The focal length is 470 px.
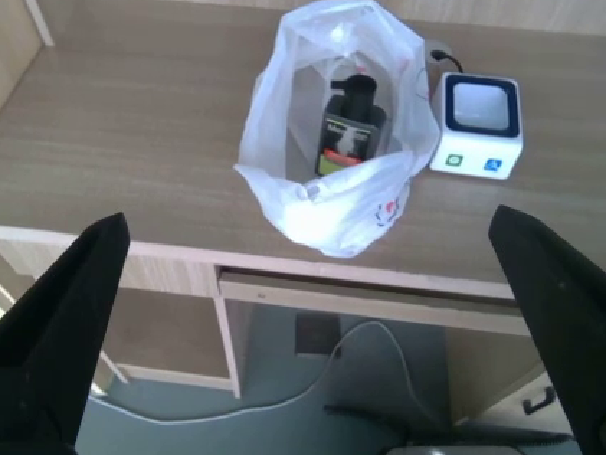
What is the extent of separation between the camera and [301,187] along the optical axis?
1.421 feet

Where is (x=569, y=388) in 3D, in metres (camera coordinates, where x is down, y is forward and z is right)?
(0.033, 0.102, 0.055)

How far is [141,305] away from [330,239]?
78.2 centimetres

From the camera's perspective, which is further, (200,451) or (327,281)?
(200,451)

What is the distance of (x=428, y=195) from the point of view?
58.3cm

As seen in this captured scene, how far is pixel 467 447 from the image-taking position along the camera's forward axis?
3.478 feet

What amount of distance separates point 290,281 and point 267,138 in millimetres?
182

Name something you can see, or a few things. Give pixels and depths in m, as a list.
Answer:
- bag [323,208]: 0.437 m

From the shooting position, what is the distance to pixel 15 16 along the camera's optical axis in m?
0.629

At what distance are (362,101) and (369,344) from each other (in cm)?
84.7

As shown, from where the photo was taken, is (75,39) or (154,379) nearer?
(75,39)

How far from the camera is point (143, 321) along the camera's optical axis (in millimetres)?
1086

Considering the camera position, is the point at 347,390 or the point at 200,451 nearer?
the point at 200,451

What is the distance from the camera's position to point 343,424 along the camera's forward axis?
1090 millimetres

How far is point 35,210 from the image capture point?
1.720 feet

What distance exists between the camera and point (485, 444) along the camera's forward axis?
1075mm

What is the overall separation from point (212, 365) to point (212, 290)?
484 millimetres

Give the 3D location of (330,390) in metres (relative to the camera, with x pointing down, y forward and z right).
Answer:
(0.389, 1.135, 0.065)
